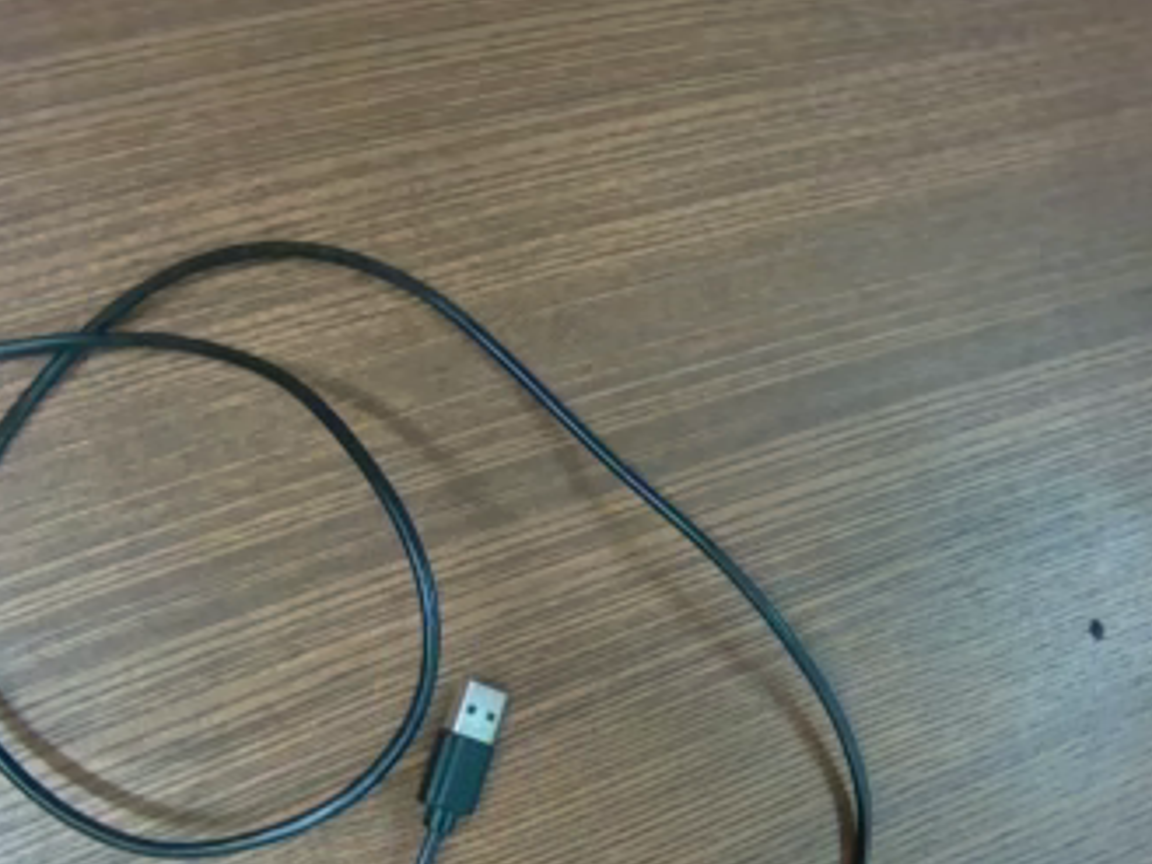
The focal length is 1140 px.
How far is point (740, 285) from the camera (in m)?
0.29
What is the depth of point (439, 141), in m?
0.28
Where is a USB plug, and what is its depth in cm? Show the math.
Location: (470, 739)
Opposite edges: (437, 832), (485, 686)
Apparent size = sqrt((485 - 437)^2 + (832 - 686)^2) = 154 px
True size ≈ 3.4 cm
Depth = focal length * true size / apparent size = 1140 * 3.4 / 154 = 25.2 cm
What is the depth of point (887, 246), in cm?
30.8
